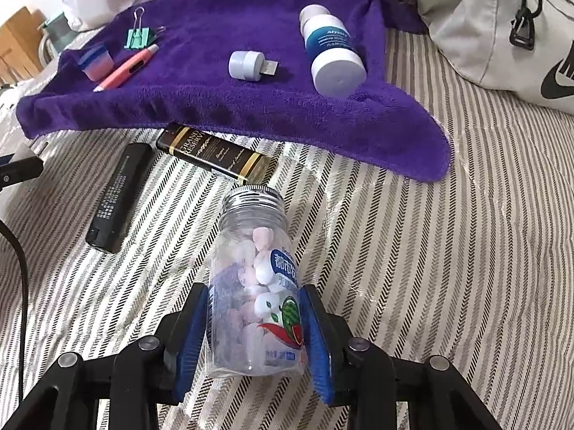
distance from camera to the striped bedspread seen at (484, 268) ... 11.3cm
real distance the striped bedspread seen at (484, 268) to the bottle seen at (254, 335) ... 13.2cm
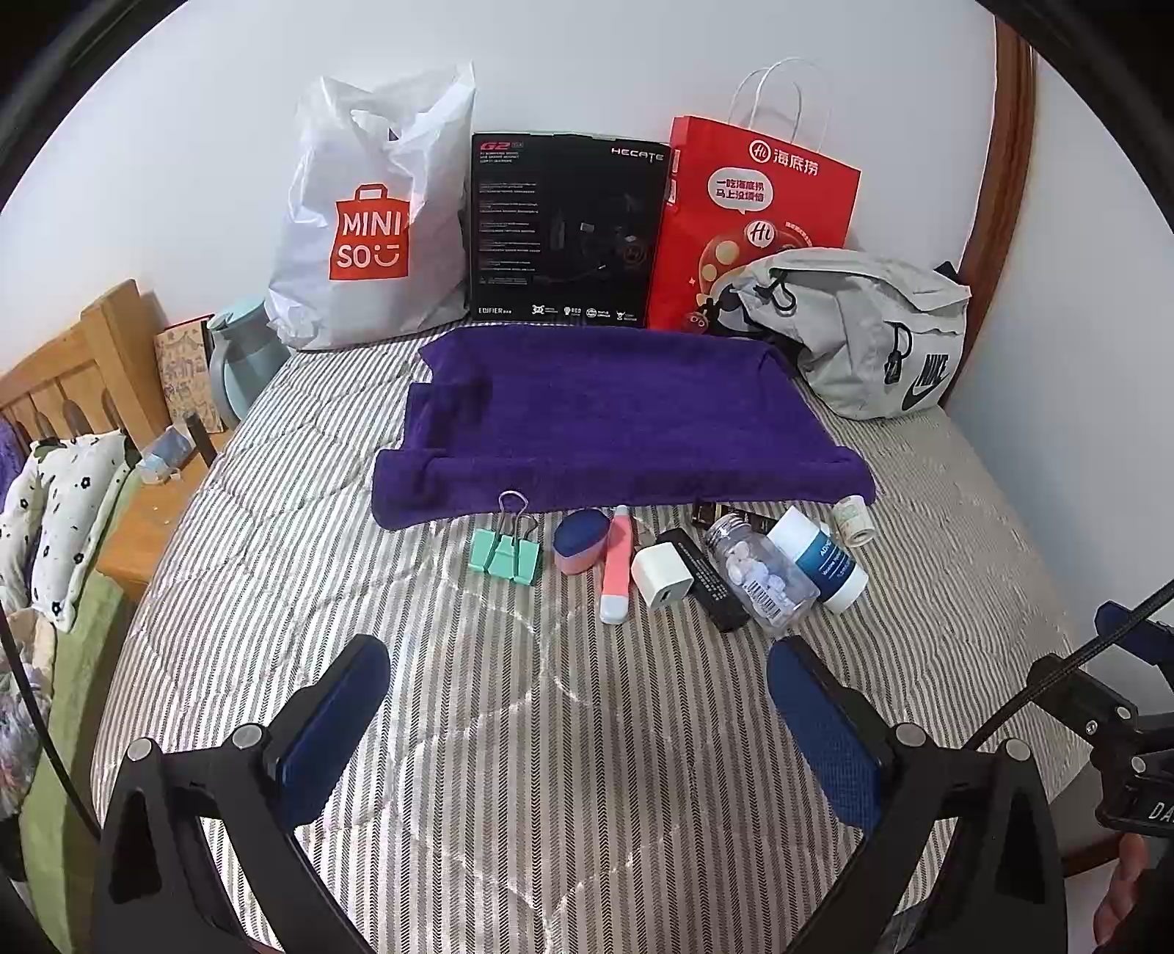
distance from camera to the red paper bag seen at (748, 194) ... 36.9cm
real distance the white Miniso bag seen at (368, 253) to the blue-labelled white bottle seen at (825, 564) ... 48.2cm
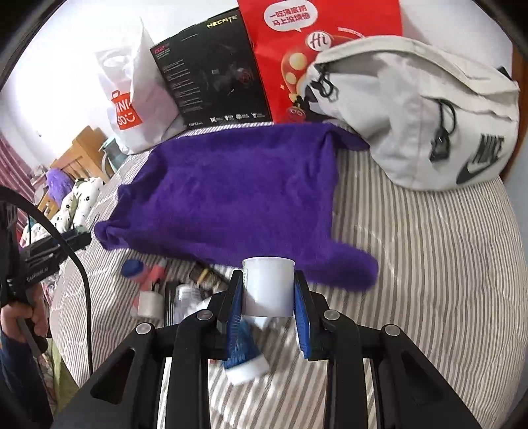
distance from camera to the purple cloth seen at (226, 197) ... 26.3cm
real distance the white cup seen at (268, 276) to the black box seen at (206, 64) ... 37.6cm
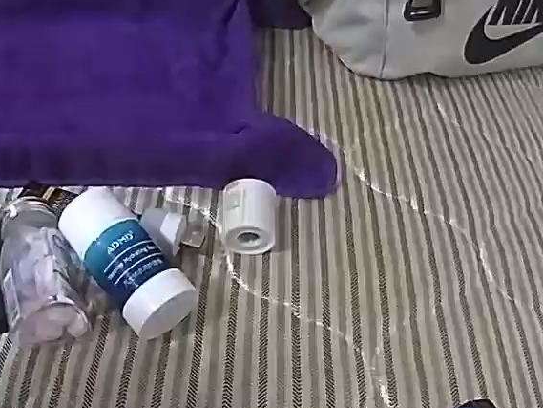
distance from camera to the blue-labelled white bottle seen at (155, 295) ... 26.5cm
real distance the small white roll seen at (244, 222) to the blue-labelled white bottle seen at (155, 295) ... 6.7cm
